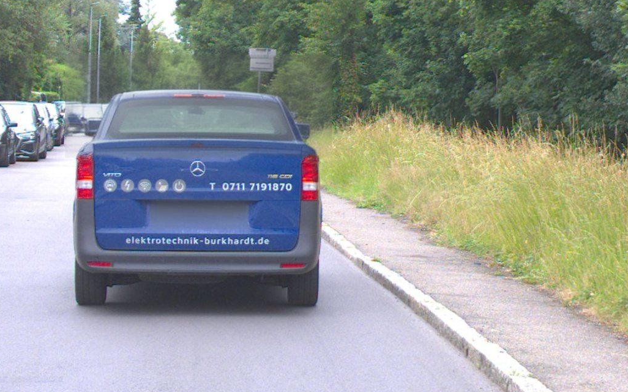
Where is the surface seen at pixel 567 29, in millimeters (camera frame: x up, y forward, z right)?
(3975, 50135, 6065)

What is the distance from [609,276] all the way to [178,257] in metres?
3.48

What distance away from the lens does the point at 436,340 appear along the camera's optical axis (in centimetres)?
1504

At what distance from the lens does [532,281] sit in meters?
19.9

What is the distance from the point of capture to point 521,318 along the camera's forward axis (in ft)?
52.6

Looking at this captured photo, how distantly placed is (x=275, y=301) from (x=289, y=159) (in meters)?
1.47

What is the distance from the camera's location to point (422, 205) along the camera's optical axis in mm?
29921

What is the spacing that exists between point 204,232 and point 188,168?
498 millimetres

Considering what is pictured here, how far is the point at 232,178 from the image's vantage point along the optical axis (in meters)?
14.8

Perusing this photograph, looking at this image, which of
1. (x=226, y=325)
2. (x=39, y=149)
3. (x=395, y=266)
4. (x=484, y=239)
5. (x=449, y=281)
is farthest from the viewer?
(x=39, y=149)

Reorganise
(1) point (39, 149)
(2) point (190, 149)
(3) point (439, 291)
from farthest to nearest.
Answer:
1. (1) point (39, 149)
2. (3) point (439, 291)
3. (2) point (190, 149)

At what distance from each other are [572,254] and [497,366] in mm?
5995

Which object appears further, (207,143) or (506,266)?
(506,266)

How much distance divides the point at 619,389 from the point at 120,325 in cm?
476

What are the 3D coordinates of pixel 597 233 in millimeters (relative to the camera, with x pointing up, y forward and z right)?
(-319, 18141, 2452)

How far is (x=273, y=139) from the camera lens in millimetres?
14698

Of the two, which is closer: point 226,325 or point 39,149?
point 226,325

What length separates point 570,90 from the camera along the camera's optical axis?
5760 centimetres

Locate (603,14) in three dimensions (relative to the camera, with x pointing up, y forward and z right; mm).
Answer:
(3795, 44096, 6106)

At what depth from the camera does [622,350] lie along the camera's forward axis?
14040 mm

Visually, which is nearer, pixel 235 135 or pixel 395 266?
pixel 235 135

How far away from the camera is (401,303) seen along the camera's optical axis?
1798 centimetres

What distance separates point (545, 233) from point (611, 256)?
4101 millimetres
